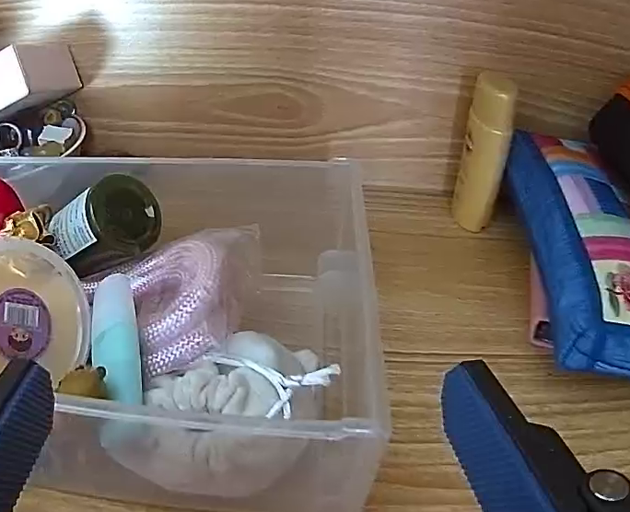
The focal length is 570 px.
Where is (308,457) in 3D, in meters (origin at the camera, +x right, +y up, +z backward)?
(-0.001, -0.065, -0.175)

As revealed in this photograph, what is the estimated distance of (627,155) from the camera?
0.290 m

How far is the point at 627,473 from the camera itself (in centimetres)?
23.5

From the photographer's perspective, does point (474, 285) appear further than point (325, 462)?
Yes

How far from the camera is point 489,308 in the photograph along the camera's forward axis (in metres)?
0.327

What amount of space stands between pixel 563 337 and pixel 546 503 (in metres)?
0.193

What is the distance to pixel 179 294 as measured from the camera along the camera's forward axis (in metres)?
0.227

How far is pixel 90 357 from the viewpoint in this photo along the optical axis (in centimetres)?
21.9

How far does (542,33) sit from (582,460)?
0.266m

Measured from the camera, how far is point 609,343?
23.5 cm

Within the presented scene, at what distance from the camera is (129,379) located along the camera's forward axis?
19.2cm

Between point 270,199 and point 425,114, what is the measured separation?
0.485ft

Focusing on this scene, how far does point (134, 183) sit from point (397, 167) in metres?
0.207

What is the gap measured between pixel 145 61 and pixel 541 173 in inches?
10.69

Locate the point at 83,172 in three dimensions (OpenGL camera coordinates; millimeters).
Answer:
(-125, 45, -288)

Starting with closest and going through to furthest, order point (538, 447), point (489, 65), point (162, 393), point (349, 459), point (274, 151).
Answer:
point (538, 447), point (349, 459), point (162, 393), point (489, 65), point (274, 151)

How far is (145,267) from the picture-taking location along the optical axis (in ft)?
0.846

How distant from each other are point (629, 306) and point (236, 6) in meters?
0.293

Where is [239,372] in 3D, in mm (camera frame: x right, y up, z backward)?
(-27, -42, -202)

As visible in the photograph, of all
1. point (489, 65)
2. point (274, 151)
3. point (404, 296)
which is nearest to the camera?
point (404, 296)

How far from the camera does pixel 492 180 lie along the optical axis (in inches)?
13.86

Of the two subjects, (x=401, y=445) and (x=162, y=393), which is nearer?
(x=162, y=393)

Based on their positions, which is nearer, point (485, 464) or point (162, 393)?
point (485, 464)
